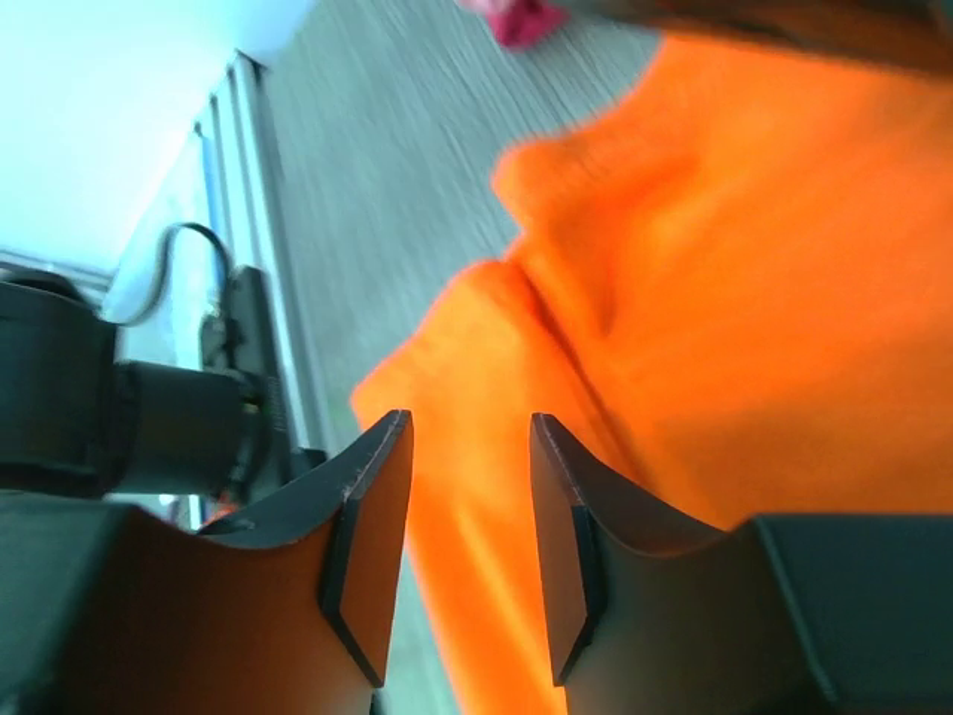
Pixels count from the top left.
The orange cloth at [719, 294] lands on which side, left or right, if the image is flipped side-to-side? Left.
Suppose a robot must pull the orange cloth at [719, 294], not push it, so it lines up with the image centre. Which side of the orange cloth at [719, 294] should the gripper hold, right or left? Left.
